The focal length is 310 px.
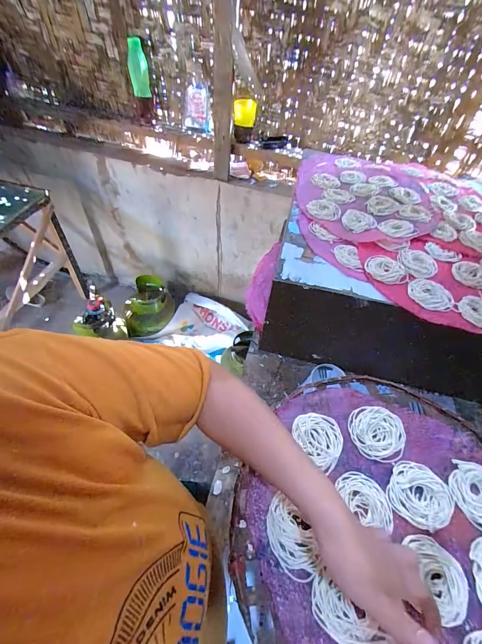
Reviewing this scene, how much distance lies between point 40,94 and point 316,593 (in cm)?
176.6

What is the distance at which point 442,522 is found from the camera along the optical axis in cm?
36.1

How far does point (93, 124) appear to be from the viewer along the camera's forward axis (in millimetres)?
1271

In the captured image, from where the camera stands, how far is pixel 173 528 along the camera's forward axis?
264 millimetres

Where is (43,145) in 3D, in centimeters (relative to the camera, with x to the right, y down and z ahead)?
(-84.2, -75.1, 130.8)

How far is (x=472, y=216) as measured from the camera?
73.3 cm

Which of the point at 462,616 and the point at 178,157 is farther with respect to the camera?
the point at 178,157

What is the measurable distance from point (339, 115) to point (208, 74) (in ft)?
1.552

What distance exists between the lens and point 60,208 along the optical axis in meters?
1.501

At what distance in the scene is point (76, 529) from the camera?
7.67 inches

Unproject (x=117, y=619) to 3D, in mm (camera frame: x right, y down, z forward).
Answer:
(-83, 200, 206)

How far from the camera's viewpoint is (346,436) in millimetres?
422

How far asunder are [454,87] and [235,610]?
1391 mm

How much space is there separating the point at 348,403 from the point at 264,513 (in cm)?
18.9

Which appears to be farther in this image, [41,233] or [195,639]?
[41,233]

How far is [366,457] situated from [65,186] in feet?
5.302

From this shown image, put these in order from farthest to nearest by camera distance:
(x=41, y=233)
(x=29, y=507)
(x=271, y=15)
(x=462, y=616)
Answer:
(x=41, y=233) → (x=271, y=15) → (x=462, y=616) → (x=29, y=507)

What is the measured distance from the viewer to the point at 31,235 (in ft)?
4.915

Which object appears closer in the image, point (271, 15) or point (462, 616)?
point (462, 616)

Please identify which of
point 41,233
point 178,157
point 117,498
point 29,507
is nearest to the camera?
point 29,507

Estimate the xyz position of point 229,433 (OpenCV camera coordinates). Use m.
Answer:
(-0.013, 0.122, 0.337)

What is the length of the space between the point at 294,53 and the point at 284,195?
0.418 m

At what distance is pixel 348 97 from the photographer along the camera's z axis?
39.97 inches
